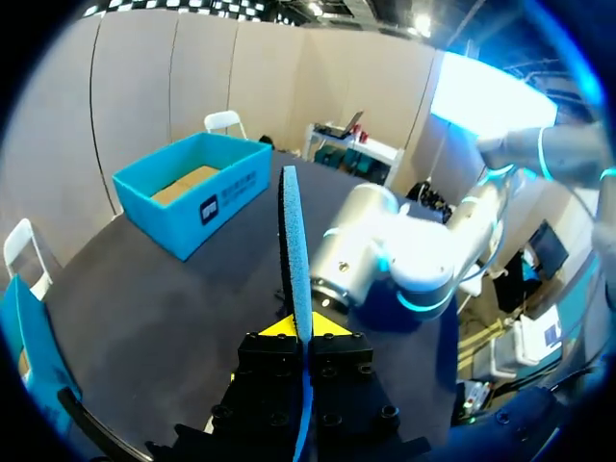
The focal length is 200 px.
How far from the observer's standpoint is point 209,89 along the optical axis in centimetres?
153.9

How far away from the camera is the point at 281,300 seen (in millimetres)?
362

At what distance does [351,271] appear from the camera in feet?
0.822

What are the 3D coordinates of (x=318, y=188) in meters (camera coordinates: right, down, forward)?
(0.040, -0.162, 0.682)

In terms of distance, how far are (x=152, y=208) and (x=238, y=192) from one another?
0.739 ft

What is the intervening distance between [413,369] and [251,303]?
335 mm

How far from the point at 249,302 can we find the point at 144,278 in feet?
0.779

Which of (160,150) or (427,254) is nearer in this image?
(427,254)

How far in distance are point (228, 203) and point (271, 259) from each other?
173 millimetres

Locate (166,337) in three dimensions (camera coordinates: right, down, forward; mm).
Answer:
(-238, 174, 255)

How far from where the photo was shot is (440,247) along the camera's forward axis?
0.216 metres

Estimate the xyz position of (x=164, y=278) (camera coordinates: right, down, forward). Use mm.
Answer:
(-289, 88, 334)

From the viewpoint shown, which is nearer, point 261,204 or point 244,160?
point 244,160

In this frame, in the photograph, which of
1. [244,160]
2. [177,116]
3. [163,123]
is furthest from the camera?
[177,116]

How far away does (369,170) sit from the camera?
1541 mm

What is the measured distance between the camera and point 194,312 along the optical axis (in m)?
0.305

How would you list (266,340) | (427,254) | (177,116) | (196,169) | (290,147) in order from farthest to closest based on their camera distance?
(290,147), (177,116), (196,169), (427,254), (266,340)

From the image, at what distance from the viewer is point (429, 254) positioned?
0.718 ft

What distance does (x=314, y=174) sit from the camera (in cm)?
75.8

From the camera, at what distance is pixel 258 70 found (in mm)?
1696

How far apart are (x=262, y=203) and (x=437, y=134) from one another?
1.852 meters

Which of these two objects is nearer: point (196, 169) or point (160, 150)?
point (160, 150)

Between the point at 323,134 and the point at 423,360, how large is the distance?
1.567m
